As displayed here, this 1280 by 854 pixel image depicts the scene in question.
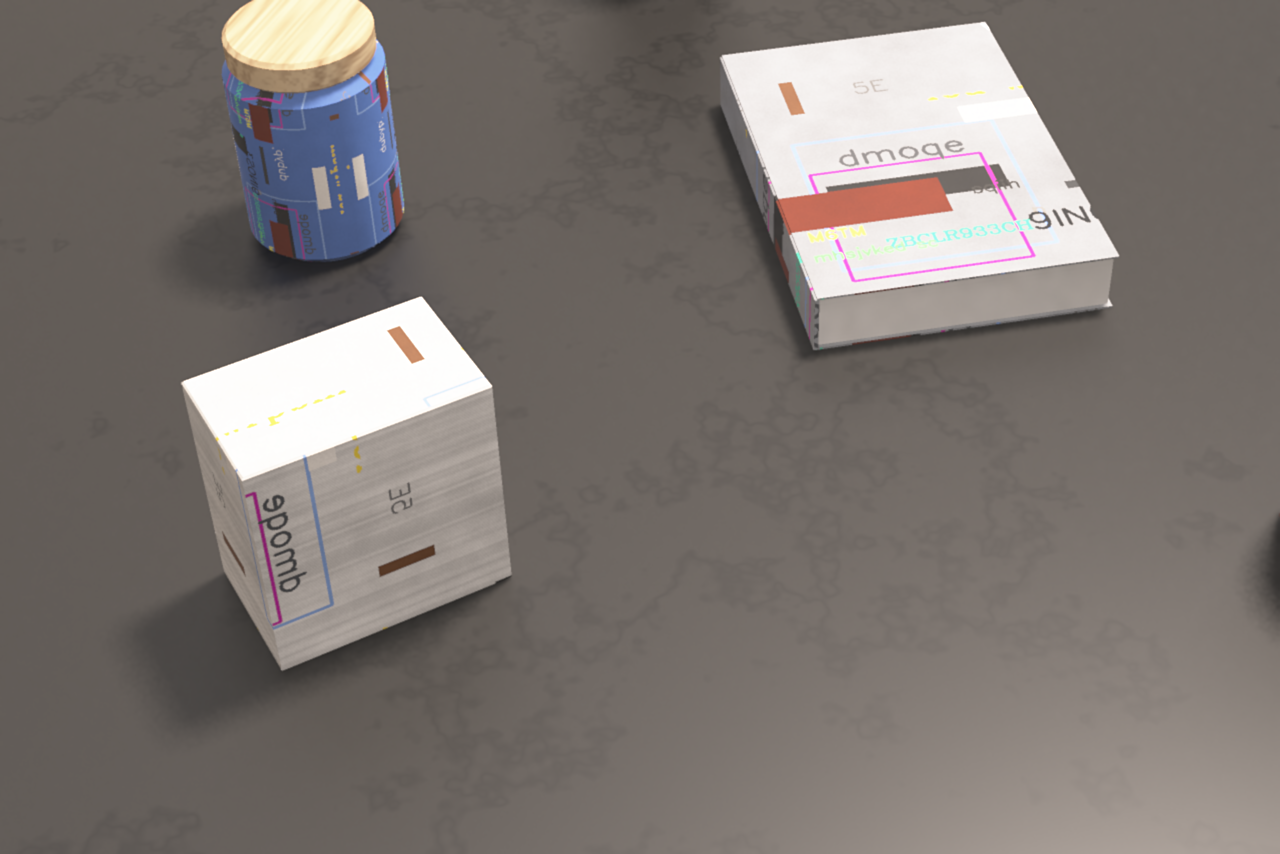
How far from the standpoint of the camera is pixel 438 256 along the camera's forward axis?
1.002 meters

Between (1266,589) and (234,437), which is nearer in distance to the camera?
(234,437)

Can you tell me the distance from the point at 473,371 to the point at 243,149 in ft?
0.784

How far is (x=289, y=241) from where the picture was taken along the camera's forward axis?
989mm

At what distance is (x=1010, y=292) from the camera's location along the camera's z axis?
944 mm

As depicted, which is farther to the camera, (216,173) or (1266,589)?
(216,173)

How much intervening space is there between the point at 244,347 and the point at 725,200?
0.771ft

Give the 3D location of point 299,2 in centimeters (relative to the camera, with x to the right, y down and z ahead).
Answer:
(-15.0, -18.7, 96.7)

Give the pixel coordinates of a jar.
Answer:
(312, 127)

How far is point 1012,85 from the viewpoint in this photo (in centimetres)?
104.0

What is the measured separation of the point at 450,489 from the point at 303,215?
0.741 feet

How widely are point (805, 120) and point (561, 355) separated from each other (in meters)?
0.176

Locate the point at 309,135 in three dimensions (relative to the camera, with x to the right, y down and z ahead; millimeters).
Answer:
(-143, -126, 949)

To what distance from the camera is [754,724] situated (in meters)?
0.788

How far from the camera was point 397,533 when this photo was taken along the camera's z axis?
2.630 feet

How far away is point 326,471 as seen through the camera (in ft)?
2.514

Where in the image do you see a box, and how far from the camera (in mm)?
[352,479], 775 mm

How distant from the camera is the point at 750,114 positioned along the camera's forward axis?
1030 millimetres

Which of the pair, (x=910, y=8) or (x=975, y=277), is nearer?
(x=975, y=277)
